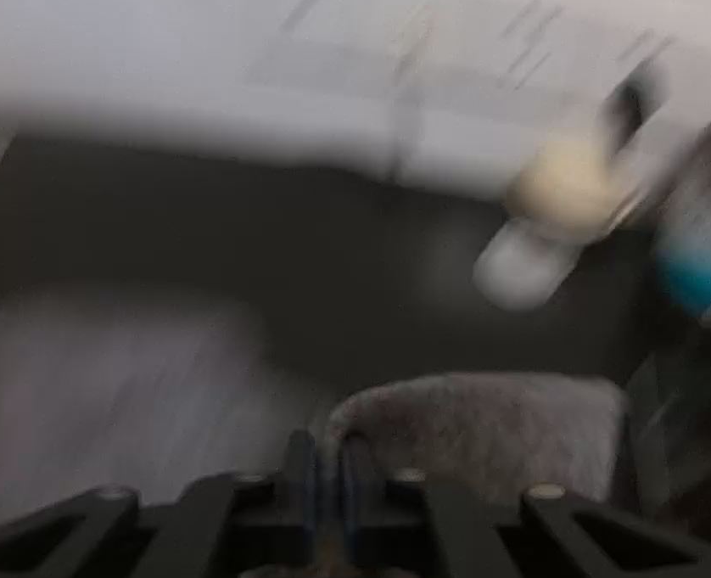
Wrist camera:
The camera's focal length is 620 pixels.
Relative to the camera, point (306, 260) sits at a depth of 38.8 centimeters.
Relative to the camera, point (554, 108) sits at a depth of 41.2 centimeters.
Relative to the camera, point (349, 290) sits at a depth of 37.3 centimeters.
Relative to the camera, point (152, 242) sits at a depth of 39.5 centimeters.
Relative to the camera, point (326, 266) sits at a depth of 38.6 centimeters.
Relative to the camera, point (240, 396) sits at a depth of 31.1 centimeters.
